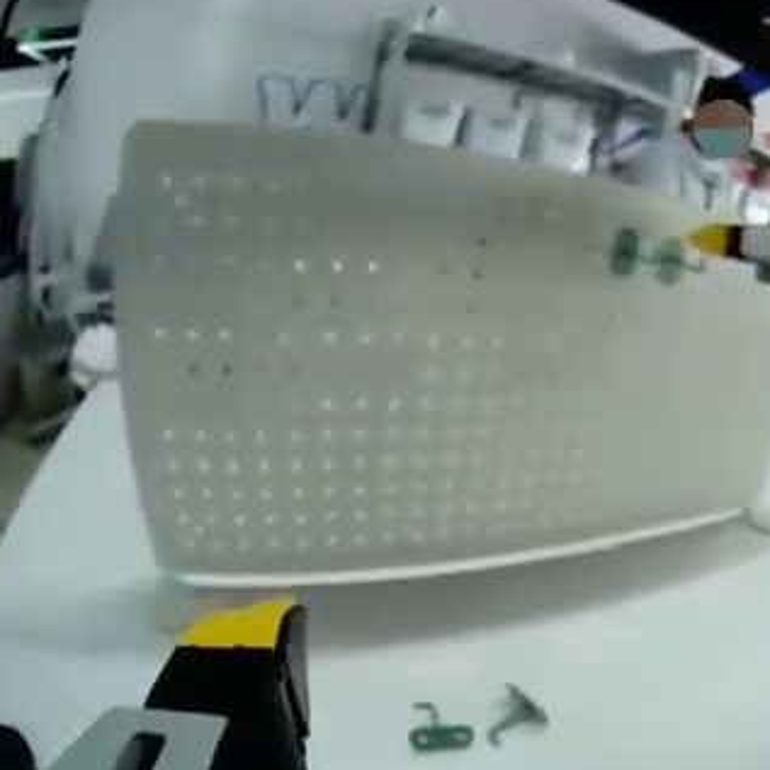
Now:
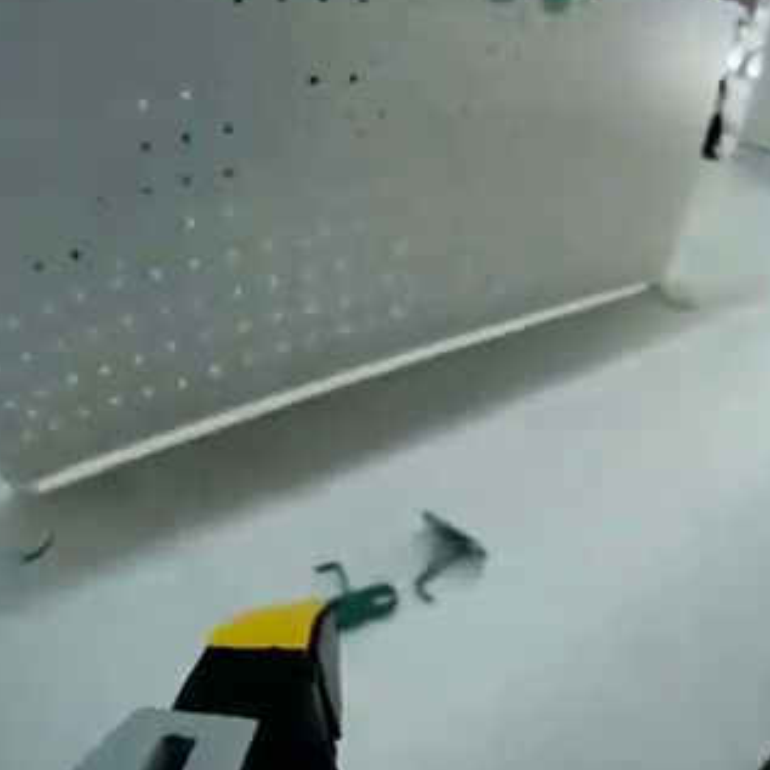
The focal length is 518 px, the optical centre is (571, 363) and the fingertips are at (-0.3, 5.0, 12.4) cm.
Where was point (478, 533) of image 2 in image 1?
[545, 705]
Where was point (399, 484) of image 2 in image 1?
[491, 658]
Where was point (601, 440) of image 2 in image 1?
[666, 648]
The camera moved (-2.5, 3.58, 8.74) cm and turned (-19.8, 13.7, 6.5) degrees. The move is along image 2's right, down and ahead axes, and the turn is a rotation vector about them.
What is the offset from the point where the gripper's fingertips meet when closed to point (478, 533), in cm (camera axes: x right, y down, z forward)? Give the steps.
In image 1: (545, 705)
Lens distortion: too large to triangulate
Depth ≈ 29.4 cm
Right of the camera ≈ -5.6 cm
Down from the camera ≈ 10.2 cm
From the fingertips = (right, down, depth) − fingertips = (-5.6, 10.2, 29.4) − (-0.3, 5.0, 12.4) = (-5.3, 5.2, 17.0) cm
Between the fingers? no
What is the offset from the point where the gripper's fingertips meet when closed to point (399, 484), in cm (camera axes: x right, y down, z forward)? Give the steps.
In image 1: (491, 658)
Lens distortion: too large to triangulate
Depth ≈ 31.2 cm
Right of the camera ≈ -11.0 cm
Down from the camera ≈ 7.8 cm
From the fingertips = (right, down, depth) − fingertips = (-11.0, 7.8, 31.2) − (-0.3, 5.0, 12.4) = (-10.7, 2.8, 18.8) cm
Between the fingers? no
